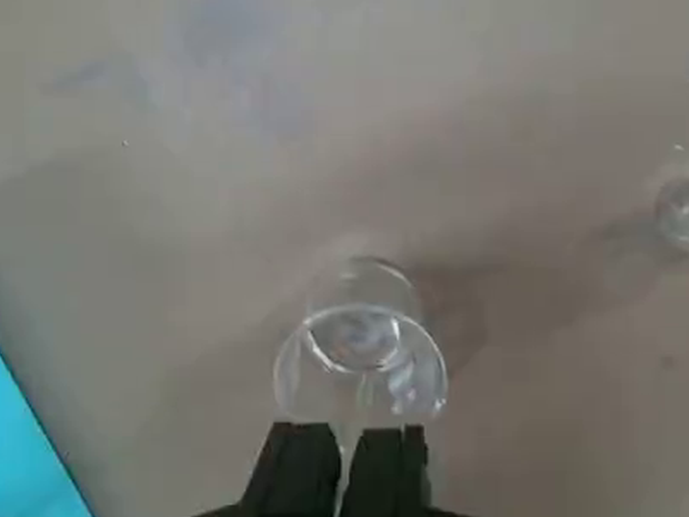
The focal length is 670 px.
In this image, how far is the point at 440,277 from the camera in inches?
15.20

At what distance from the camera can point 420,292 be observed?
0.389 metres

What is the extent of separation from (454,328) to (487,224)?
0.066 meters

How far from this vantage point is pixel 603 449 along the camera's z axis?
1.347 feet

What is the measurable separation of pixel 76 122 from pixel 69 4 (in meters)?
0.062

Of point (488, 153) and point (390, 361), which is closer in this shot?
point (488, 153)

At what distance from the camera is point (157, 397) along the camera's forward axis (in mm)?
410

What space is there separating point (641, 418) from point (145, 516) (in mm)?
320

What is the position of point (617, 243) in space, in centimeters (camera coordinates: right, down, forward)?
(15.9, -0.9, 37.7)

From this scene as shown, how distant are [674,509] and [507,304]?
0.603ft

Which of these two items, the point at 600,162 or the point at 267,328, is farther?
the point at 267,328

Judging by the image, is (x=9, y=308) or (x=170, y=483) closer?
(x=9, y=308)

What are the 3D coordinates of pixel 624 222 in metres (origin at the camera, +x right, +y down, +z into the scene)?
(0.162, -0.021, 0.374)

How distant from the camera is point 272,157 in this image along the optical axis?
37.2cm

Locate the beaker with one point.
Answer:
(358,349)

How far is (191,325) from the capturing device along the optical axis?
398 millimetres

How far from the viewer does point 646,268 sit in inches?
14.99

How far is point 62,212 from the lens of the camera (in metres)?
0.384
